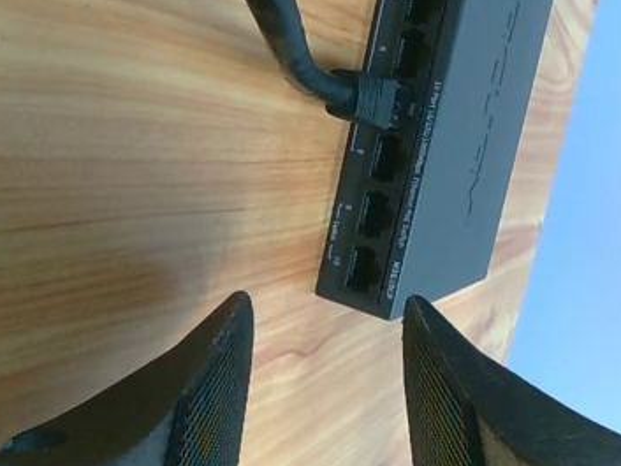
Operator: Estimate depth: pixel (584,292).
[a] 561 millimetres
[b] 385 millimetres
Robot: a
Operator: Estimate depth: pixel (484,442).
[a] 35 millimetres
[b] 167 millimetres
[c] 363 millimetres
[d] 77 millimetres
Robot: d
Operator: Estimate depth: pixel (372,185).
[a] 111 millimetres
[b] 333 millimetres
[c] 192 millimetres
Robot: c
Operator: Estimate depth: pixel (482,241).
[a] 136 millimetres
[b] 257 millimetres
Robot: b
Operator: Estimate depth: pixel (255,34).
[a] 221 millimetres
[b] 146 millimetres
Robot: b
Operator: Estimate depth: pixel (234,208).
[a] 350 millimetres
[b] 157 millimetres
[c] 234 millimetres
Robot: b
